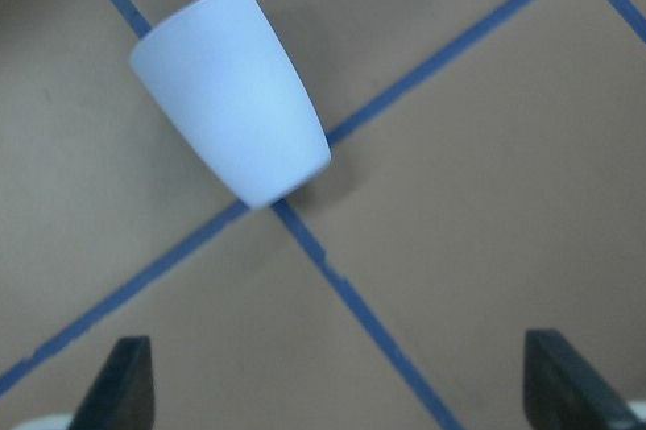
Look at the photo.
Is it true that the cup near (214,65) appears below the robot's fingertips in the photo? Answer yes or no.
No
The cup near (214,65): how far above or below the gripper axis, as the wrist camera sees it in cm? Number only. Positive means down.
-7.3
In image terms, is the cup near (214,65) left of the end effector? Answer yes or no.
Yes
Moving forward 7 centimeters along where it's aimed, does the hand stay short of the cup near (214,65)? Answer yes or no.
Yes
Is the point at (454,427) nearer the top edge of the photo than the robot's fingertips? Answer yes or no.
No
